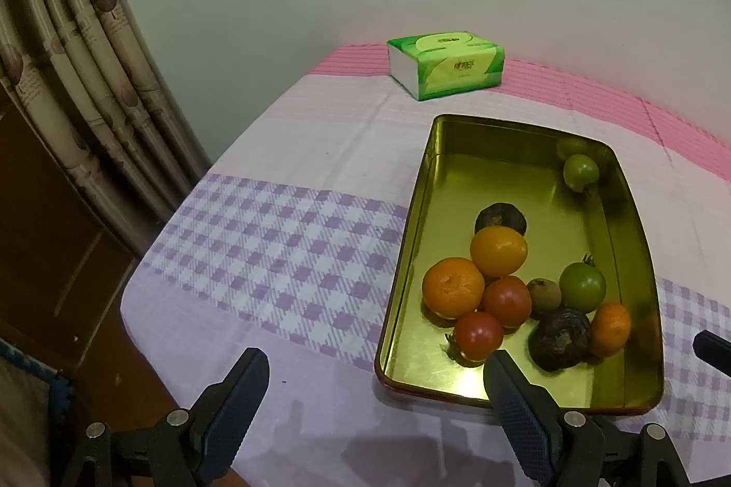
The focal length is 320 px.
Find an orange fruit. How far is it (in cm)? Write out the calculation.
Location: (452, 284)
Edges: (423, 300), (482, 274)
Apparent span = sqrt((482 - 423)**2 + (300 - 274)**2) = 64 px
Physical span ~ 4.1 cm
Depth = focal length * physical span / apparent span = 320 * 4.1 / 64 = 20.5 cm
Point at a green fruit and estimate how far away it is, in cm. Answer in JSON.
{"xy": [581, 284], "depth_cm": 18.1}
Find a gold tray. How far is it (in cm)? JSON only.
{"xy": [478, 162], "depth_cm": 28.6}
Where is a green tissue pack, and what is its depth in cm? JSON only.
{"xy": [438, 65], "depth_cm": 32.6}
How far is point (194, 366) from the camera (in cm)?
21.2
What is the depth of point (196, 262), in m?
0.268
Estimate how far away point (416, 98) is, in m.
0.365
